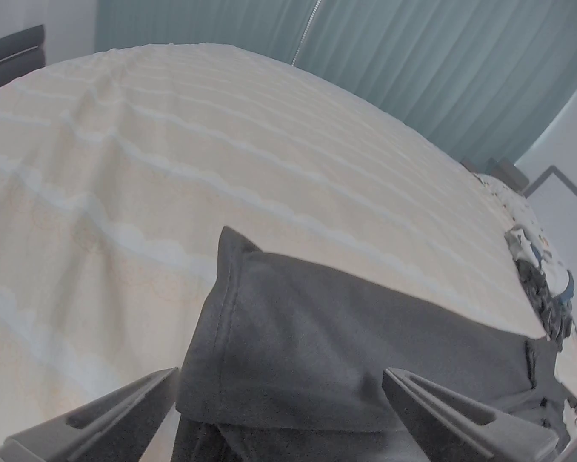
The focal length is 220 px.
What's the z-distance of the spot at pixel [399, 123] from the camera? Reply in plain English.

The spot at pixel [399, 123] has a depth from the camera of 93.7 centimetres.

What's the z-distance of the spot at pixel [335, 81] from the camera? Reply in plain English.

The spot at pixel [335, 81] has a depth from the camera of 125.8 centimetres.

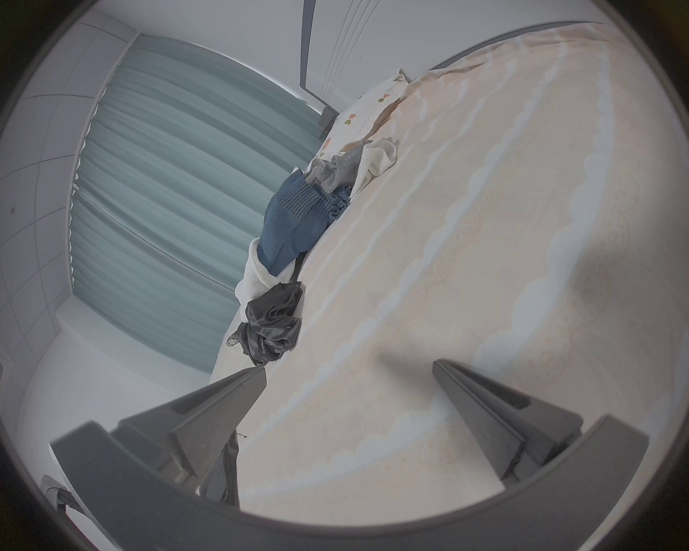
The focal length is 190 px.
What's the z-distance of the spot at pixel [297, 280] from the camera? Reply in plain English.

The spot at pixel [297, 280] has a depth from the camera of 36.0 centimetres.

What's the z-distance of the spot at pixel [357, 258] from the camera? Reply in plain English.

The spot at pixel [357, 258] has a depth from the camera of 20.6 centimetres.

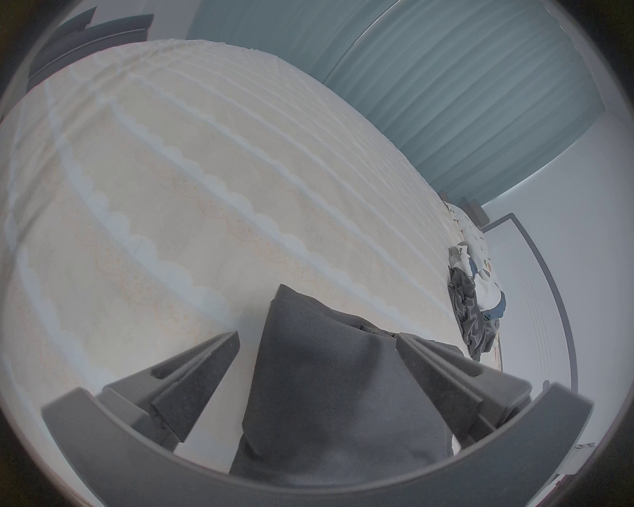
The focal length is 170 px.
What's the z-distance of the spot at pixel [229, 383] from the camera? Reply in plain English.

The spot at pixel [229, 383] has a depth from the camera of 7.8 centimetres.

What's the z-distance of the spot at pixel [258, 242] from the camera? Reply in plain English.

The spot at pixel [258, 242] has a depth from the camera of 13.1 centimetres.

